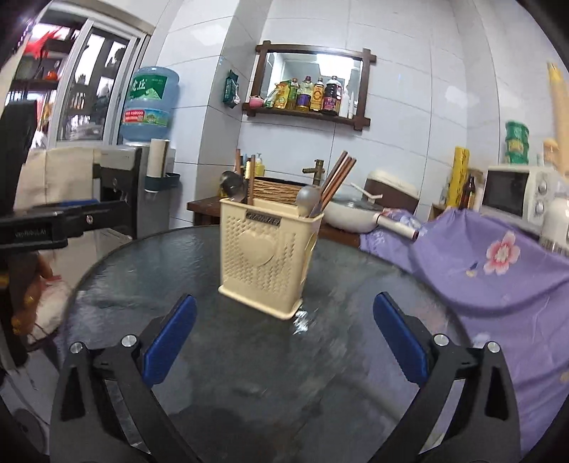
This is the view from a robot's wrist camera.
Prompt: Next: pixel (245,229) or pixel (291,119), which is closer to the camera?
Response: Pixel (245,229).

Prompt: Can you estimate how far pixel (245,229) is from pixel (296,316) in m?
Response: Approx. 0.156 m.

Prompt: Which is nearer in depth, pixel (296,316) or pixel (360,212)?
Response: Pixel (296,316).

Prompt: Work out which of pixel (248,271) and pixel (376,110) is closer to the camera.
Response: Pixel (248,271).

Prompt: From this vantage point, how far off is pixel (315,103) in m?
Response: Approx. 1.086 m.

